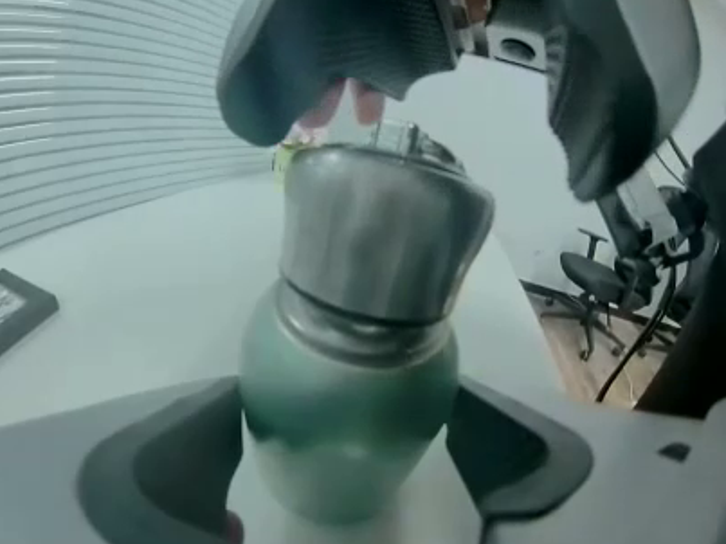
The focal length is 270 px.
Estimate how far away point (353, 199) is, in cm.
4.4
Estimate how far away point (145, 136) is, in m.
0.398
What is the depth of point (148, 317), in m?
0.192
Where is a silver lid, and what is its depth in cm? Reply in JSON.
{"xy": [384, 233], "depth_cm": 4.5}
